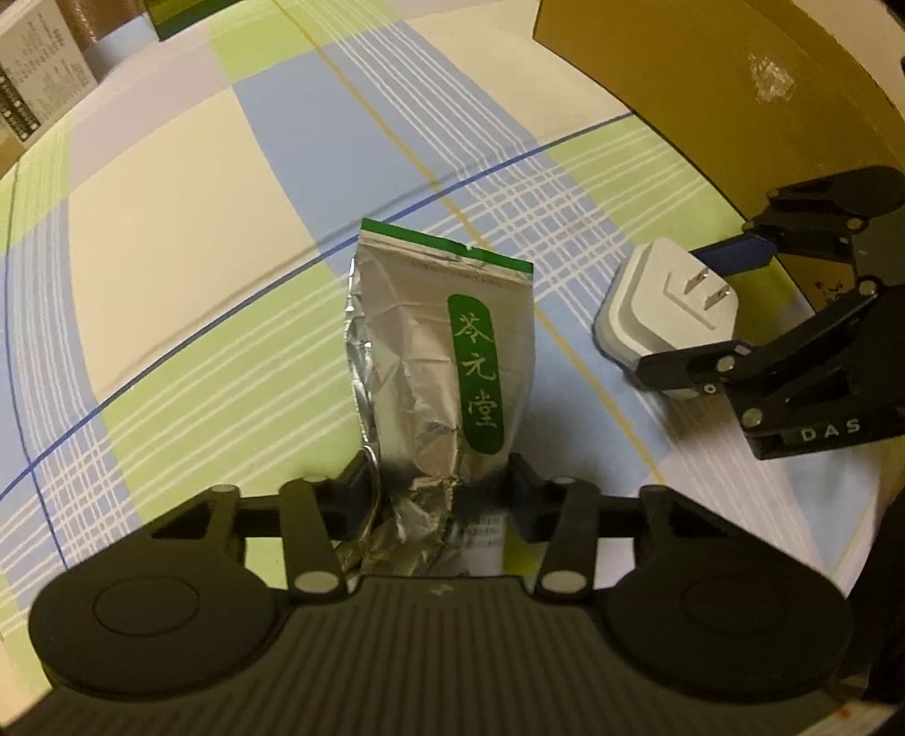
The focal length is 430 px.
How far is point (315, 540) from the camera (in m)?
0.073
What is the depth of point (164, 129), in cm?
21.3
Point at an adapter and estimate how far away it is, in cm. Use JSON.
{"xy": [664, 300], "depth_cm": 16.5}
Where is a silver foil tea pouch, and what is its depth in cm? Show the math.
Location: (438, 315)
Opposite edges: (355, 396), (527, 398)
Size in pixels = √((527 - 355)² + (398 - 396)²) = 172 px
Real size ≈ 6.1 cm
Depth = focal length · real size / size in pixels = 430 · 6.1 / 172 = 15.2 cm
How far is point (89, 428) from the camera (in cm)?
16.1
